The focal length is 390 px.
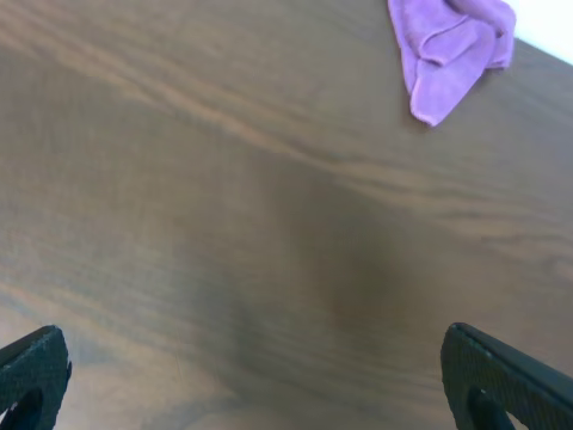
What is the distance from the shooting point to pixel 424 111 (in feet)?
1.29

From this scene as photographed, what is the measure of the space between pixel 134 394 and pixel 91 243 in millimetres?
94

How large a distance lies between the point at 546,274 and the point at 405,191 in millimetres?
149

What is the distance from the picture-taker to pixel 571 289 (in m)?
0.37

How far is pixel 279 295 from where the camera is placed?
26.5 cm

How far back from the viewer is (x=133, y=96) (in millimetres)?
288

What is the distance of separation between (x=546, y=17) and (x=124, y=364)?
62.6 centimetres

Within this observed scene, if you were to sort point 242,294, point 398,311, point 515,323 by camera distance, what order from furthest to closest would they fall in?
1. point 515,323
2. point 398,311
3. point 242,294

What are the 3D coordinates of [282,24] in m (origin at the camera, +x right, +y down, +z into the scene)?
(-0.005, -0.191, 0.386)

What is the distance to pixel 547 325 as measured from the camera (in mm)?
343

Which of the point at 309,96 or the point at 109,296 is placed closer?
the point at 109,296

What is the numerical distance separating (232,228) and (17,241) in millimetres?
135

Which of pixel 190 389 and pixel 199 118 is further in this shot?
pixel 199 118

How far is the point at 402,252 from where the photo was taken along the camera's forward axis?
32.0 cm

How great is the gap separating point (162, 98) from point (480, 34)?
35.6 cm

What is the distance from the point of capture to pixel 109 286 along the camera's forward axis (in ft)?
0.74

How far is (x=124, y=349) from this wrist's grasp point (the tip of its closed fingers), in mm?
153

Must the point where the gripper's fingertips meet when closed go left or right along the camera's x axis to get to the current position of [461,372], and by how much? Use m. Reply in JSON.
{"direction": "right", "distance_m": 0.049}

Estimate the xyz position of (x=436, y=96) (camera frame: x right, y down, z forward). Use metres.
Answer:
(0.149, -0.120, 0.404)

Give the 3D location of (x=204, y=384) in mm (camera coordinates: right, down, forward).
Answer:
(-48, 99, 224)

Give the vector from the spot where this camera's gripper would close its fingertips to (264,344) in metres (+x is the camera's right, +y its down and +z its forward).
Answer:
(-0.005, 0.048, 0.153)

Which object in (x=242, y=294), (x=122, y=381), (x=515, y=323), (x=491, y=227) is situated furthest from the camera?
(x=491, y=227)

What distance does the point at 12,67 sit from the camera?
0.857 ft

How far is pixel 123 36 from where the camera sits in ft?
1.01

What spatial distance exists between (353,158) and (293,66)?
0.352 ft

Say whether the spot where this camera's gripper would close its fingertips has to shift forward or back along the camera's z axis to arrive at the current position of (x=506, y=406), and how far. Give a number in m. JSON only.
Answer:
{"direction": "back", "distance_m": 0.017}

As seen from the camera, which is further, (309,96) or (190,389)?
(309,96)
